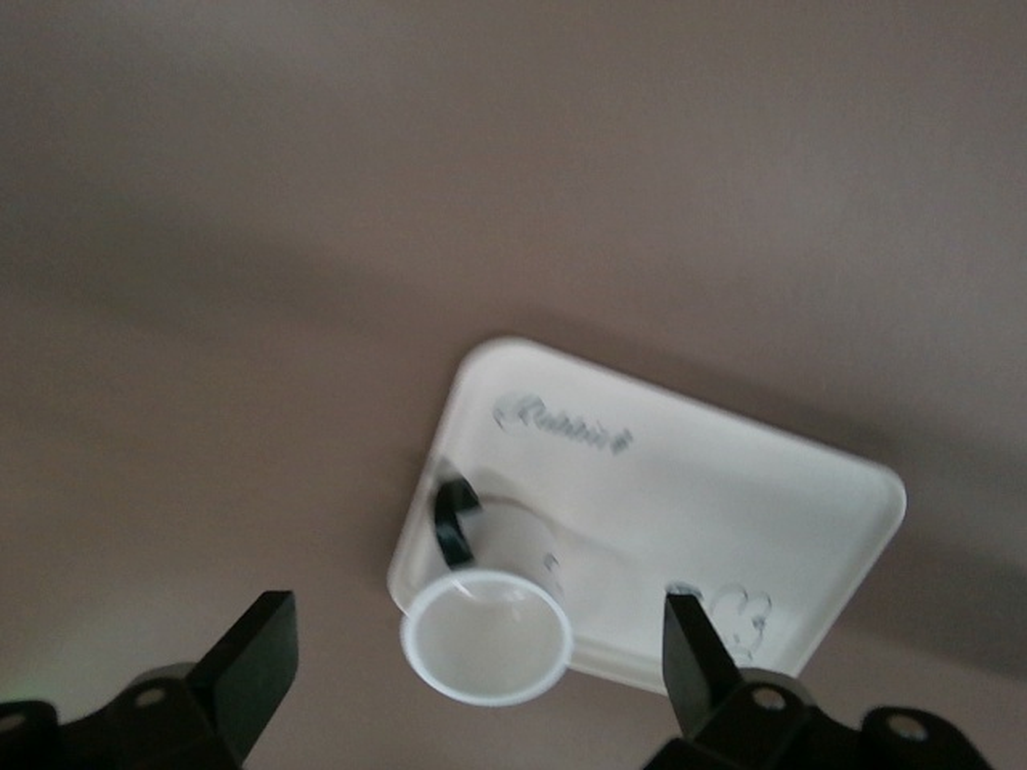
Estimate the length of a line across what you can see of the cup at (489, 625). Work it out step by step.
Actual span ≈ 12.3 cm
Opposite edges: (470, 704), (520, 506)
Span in pixels = √((520 - 470)² + (704 - 506)²) = 204 px
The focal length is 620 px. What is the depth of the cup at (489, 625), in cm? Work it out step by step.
Distance from the camera = focal length × actual span / span in pixels = 620 × 12.3 / 204 = 37.4 cm
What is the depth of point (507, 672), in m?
0.383
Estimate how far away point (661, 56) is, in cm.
32.3
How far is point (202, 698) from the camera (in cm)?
11.1
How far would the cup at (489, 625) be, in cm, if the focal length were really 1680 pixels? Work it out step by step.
Distance from the camera = focal length × actual span / span in pixels = 1680 × 12.3 / 204 = 101.3 cm
